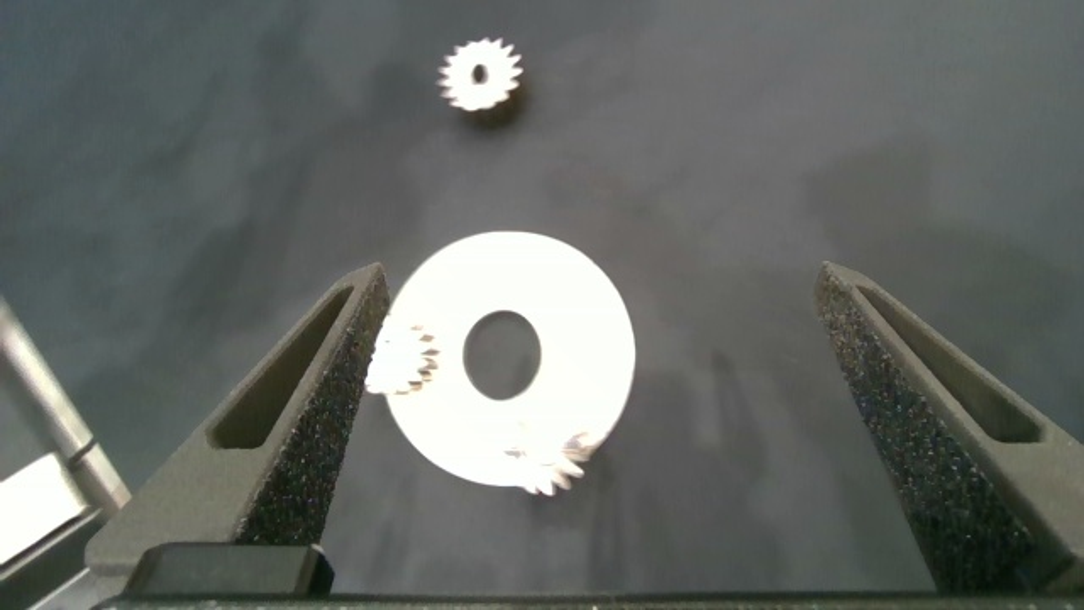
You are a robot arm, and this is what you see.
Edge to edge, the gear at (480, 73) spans 4.7 centimetres.
